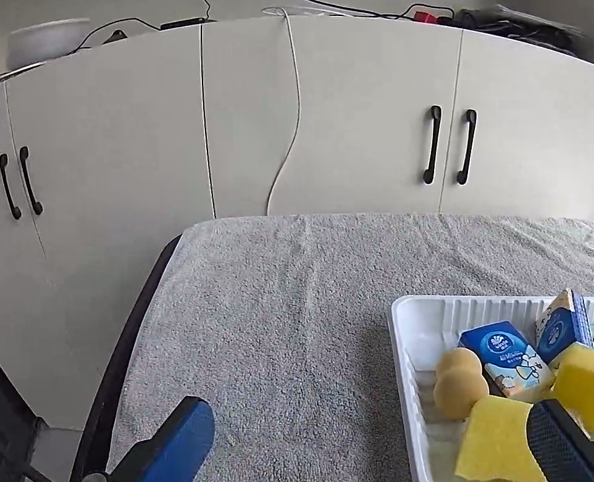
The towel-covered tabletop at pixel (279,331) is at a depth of 33.5 centimeters.
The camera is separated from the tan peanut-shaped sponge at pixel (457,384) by 22.7 centimeters.
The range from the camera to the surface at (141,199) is 60.5 centimeters.
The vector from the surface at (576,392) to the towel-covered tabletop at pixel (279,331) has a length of 25.3 centimeters.
